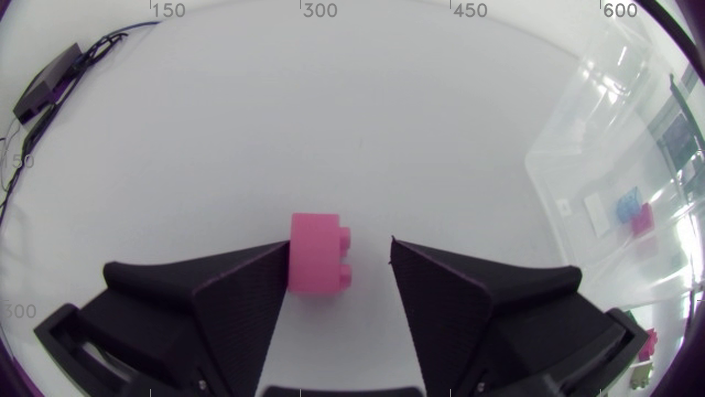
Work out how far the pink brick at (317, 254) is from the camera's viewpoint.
about 9.3 cm
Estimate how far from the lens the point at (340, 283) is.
about 9.1 cm
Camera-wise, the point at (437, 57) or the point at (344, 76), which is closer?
the point at (344, 76)
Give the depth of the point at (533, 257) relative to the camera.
about 12.1 cm
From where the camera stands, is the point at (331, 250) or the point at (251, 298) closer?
the point at (251, 298)
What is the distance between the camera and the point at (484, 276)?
about 5.0 cm
